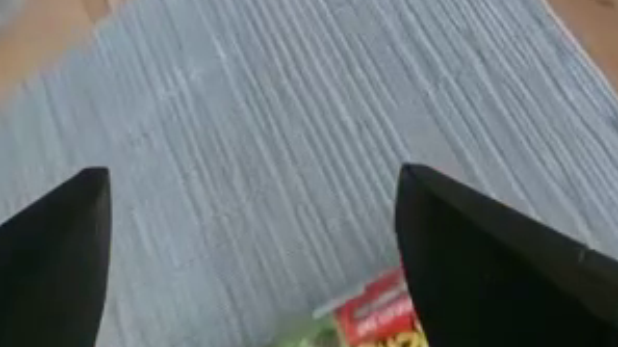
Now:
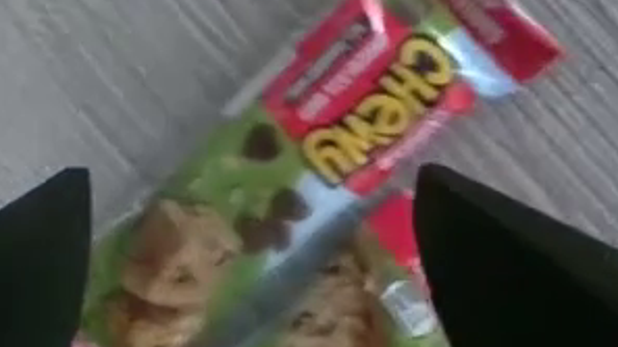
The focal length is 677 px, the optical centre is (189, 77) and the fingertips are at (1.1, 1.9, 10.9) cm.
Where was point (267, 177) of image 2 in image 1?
out of view
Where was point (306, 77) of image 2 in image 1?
[368, 306]
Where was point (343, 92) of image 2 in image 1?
[388, 323]
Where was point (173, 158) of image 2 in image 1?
[270, 334]
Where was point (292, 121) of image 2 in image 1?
[351, 332]
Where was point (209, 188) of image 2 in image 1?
out of view
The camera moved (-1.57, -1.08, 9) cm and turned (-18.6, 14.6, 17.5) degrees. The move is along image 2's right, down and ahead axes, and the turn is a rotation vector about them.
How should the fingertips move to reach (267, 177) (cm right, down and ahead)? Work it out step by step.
Same point in image 1: out of view, so can't triangulate
Depth by eye ≈ 14.1 cm
Right of the camera = (x - centre x) × depth / focal length = (267 - 189) × 14.1 / 677 = 1.6 cm
Down from the camera = (y - centre y) × depth / focal length = (177 - 77) × 14.1 / 677 = 2.1 cm
From the fingertips = (right, down, depth) - fingertips = (1.6, 2.1, 14.1) - (1.1, 1.9, 10.9) = (0.5, 0.2, 3.2) cm
Between the fingers? no
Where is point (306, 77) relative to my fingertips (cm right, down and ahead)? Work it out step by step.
Same point in image 1: (368, 306)
Lens distortion: small
Without the rotation = (368, 306) rotated by (18.6, -14.6, -17.5) degrees = (212, 43)
Disparity in x = 212 - 306 = -94 px
Pixels from centre = 212 - 189 = 23 px
Depth = (focal length × move right - pixels from centre × move ahead) / disparity = (677 × (-1.57) - 23 × 9) / (-94) = (-1062.89 - 207) / (-94) = -1269.89 / (-94) = 13.5 cm
Right of the camera = (x - centre x) × depth / focal length = (306 - 189) × 13.5 / 677 = 2.3 cm
Down from the camera = (y - centre y) × depth / focal length = (77 - 77) × 13.5 / 677 = 0.0 cm
From the fingertips = (right, down, depth) - fingertips = (2.3, 0.0, 13.5) - (1.1, 1.9, 10.9) = (1.2, -1.9, 2.6) cm
Between the fingers? no
